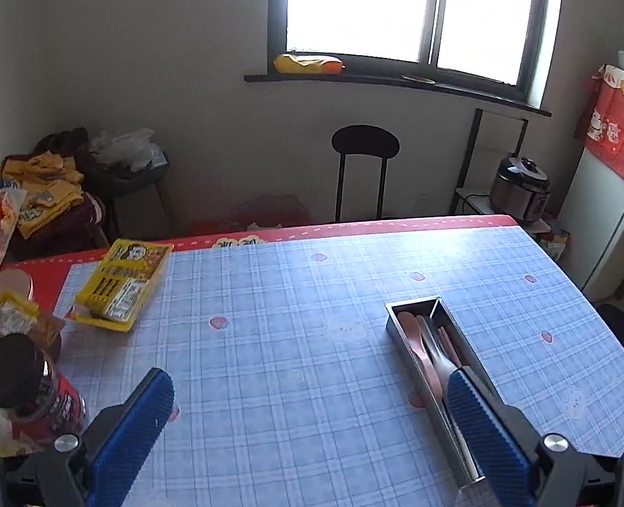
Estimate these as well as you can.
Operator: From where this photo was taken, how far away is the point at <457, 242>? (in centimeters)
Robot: 70.4 cm
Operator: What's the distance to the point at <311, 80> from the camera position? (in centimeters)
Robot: 116.1 cm
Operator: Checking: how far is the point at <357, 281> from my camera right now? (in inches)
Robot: 23.1 in
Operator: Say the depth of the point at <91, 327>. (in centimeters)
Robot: 46.0 cm
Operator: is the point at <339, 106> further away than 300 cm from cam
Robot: No
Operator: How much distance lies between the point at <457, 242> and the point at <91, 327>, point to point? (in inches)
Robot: 28.7 in
